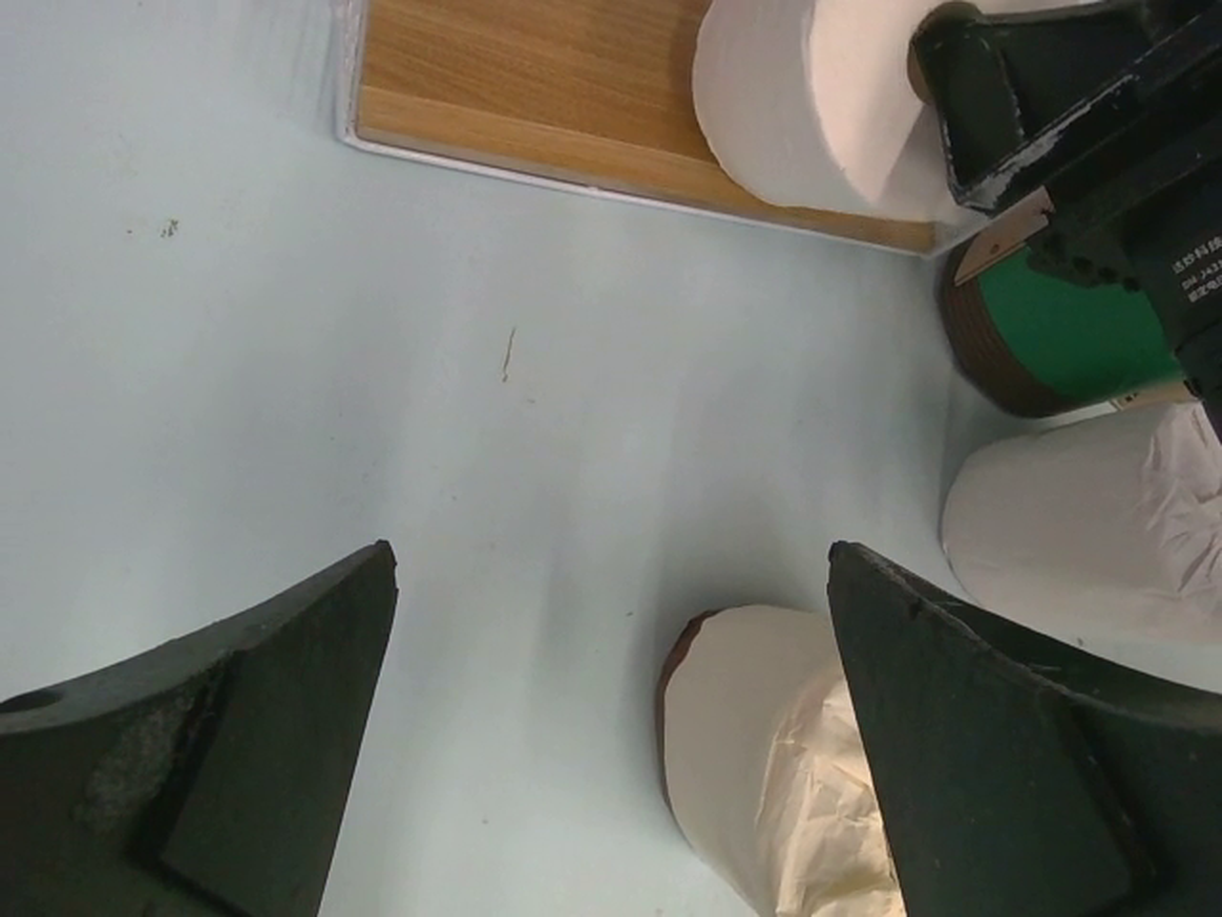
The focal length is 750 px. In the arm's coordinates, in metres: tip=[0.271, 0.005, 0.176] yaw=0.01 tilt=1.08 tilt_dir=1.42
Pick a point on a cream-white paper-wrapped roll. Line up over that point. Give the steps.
Cream-white paper-wrapped roll: pixel (1083, 524)
Spot straight below the gripper: (493, 576)
Gap right in the picture ≈ 0.232 m
Gap up in the picture ≈ 0.021 m
Picture right, in the arm's axes = (cos(yaw), sin(yaw)) = (cos(0.01), sin(0.01)) = (1.000, 0.010)
Picture up, in the arm's axes = (-sin(yaw), cos(yaw)) = (-0.010, 1.000)
Move = gap right × picture right + gap up × picture up = 0.232 × (1.000, 0.010) + 0.021 × (-0.010, 1.000) = (0.232, 0.023) m
Target = tip + move = (0.271, 0.005) + (0.232, 0.023) = (0.503, 0.028) m
Distance to move = √(0.232² + 0.023²) = 0.233 m
Already lined up (within 0.02 m)? 0.233 ≥ 0.02, so no
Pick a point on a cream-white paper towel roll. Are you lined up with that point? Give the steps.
Cream-white paper towel roll: pixel (812, 115)
Spot straight below the gripper: (493, 576)
Gap right in the picture ≈ 0.098 m
Gap up in the picture ≈ 0.163 m
Picture right, in the arm's axes = (cos(yaw), sin(yaw)) = (cos(0.01), sin(0.01)) = (1.000, 0.010)
Picture up, in the arm's axes = (-sin(yaw), cos(yaw)) = (-0.010, 1.000)
Move = gap right × picture right + gap up × picture up = 0.098 × (1.000, 0.010) + 0.163 × (-0.010, 1.000) = (0.096, 0.164) m
Target = tip + move = (0.271, 0.005) + (0.096, 0.164) = (0.367, 0.169) m
Distance to move = √(0.096² + 0.164²) = 0.190 m
Lined up (within 0.02 m)? 0.190 ≥ 0.02, so no
